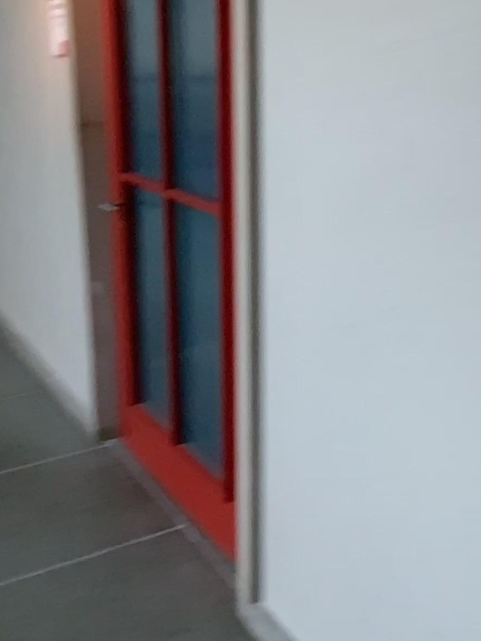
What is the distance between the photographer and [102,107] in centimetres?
331

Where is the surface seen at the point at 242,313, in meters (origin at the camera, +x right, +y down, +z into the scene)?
(0.01, -0.02, 2.26)

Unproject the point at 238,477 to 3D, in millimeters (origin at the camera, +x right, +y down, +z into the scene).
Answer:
(-5, 424, 2404)

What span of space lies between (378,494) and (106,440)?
1841mm

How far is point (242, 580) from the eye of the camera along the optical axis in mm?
2519

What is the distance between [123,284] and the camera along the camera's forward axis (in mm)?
3352

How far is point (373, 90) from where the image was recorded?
1681 mm

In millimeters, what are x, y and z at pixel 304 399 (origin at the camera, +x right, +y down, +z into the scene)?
(157, 193, 2149)

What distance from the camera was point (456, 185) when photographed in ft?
4.97

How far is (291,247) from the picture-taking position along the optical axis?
81.2 inches

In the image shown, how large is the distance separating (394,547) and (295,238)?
28.5 inches

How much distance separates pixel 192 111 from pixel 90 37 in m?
0.74

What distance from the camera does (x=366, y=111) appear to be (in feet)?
5.64

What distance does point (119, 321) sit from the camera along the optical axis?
343cm

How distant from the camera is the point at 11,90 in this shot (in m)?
4.34
